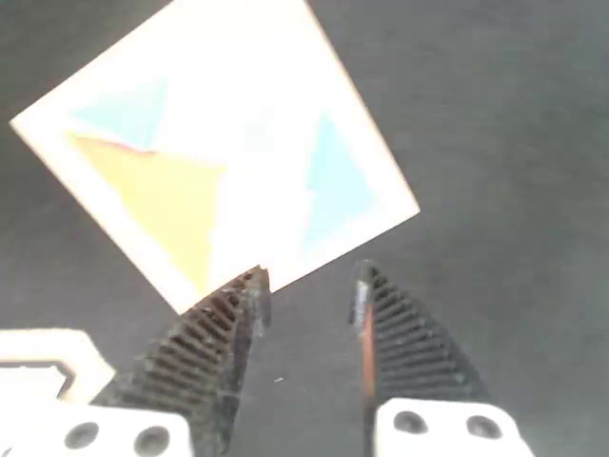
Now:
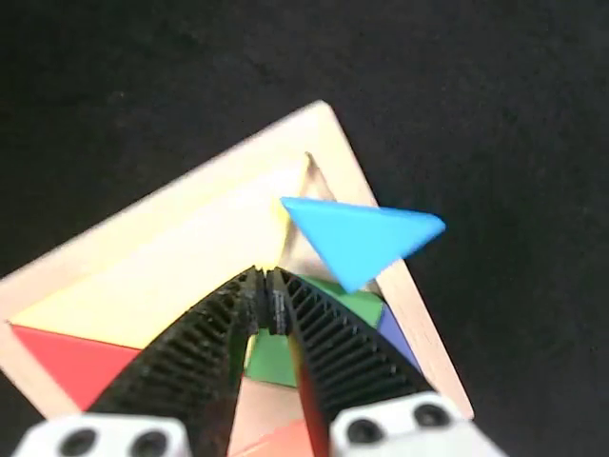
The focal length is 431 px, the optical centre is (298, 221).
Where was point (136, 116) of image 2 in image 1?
out of view
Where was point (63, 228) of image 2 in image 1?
[75, 62]
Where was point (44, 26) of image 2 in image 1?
out of view
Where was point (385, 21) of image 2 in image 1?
out of view
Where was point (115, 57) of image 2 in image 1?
out of view
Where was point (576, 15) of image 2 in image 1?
out of view
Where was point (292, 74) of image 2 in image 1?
out of view
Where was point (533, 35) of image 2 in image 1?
out of view
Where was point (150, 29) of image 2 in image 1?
out of view
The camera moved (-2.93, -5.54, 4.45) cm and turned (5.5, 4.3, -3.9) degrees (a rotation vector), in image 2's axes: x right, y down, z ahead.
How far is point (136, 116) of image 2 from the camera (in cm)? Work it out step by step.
Match in image 1: out of view, so can't triangulate
Estimated depth: about 12.2 cm
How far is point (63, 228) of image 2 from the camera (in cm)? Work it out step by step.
Match in image 1: (75, 62)
Lens distortion: small
With the camera's turn undone = (75, 62) rotated by (-5.5, -4.3, 3.9) degrees = (51, 86)
Shift in y = 86 - 228 = -142 px
Pixels from centre = 86 - 221 = -135 px
Depth = (focal length * move down - pixels from centre * move ahead) / shift = (431 * (-5.54) - (-135) * 4.45) / (-142) = (-2387.74 - (-600.75)) / (-142) = -1786.99 / (-142) = 12.6 cm
